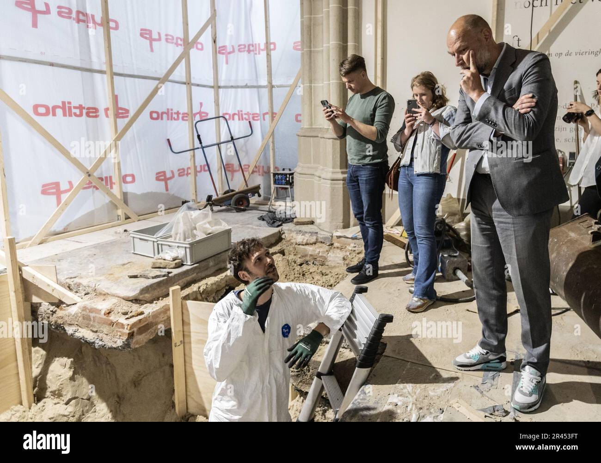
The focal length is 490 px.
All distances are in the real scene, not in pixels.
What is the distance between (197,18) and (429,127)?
6.28m

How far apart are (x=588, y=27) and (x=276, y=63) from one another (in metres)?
5.34

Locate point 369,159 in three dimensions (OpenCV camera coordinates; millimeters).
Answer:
(588, -614, 4215)

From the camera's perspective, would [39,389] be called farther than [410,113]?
Yes

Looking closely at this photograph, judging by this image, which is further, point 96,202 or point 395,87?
point 96,202

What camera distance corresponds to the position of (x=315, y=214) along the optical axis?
6.66 metres

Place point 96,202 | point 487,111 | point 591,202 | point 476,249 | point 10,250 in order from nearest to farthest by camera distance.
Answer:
point 487,111
point 476,249
point 591,202
point 10,250
point 96,202

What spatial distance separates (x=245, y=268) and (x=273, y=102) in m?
7.01

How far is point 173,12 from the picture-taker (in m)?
8.14

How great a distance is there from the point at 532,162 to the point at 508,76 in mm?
418

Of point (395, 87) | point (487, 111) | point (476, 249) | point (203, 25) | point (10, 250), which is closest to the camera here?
point (487, 111)

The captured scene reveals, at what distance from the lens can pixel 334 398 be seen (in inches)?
110

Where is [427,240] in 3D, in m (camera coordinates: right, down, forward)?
(0.94, 0.07, 3.64)

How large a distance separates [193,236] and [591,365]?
13.3 feet

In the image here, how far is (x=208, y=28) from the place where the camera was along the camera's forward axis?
28.9ft

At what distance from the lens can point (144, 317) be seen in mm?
4500

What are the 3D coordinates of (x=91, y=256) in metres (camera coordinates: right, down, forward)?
(-2.42, 0.29, 5.70)

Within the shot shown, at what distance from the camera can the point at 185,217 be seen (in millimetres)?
5617

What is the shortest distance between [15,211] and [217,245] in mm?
2739

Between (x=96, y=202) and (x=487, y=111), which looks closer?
(x=487, y=111)

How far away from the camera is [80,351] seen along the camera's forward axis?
17.0 feet

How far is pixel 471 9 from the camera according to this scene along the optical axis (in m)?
5.53

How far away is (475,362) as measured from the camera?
2.77 meters
